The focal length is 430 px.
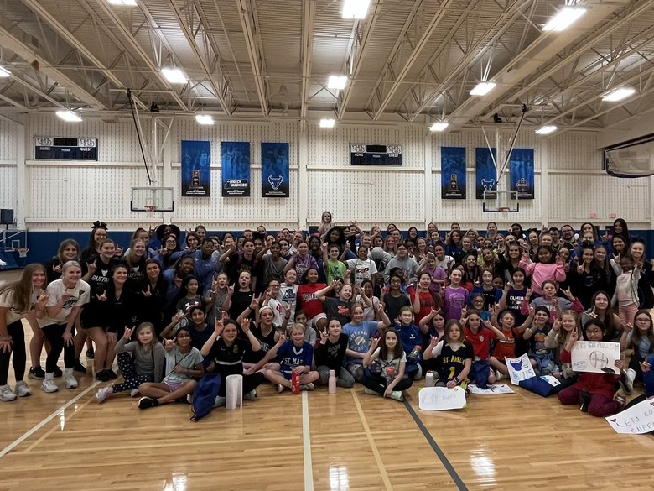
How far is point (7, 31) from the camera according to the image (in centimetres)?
1054

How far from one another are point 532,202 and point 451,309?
17.0 m

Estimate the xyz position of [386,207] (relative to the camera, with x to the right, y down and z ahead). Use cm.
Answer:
(275, -175, 2013)

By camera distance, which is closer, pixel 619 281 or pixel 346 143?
pixel 619 281

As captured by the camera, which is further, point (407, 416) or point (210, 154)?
point (210, 154)

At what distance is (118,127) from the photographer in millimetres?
19326

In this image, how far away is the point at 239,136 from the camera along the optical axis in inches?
772

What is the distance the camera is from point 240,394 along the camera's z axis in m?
4.78

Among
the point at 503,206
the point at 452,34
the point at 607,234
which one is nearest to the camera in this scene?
the point at 607,234

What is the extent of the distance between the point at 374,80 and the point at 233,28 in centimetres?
450

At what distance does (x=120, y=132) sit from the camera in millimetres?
19326

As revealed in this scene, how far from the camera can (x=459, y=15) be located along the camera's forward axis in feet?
37.9

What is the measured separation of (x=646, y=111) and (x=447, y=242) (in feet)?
49.2

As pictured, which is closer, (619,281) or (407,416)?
(407,416)

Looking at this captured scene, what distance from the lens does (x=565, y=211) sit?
69.1ft

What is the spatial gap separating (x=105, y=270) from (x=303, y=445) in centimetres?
345

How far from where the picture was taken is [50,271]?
5.53m

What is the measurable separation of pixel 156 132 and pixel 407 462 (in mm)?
18382

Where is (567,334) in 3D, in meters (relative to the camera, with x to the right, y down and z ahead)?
(2.92, 1.08, 5.25)

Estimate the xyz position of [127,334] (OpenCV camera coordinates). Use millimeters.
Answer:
(-2300, 1022, 5027)

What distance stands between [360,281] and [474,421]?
322cm

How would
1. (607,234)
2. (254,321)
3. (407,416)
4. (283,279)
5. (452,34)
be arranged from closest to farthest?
1. (407,416)
2. (254,321)
3. (283,279)
4. (607,234)
5. (452,34)

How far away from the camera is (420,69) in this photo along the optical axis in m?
15.5
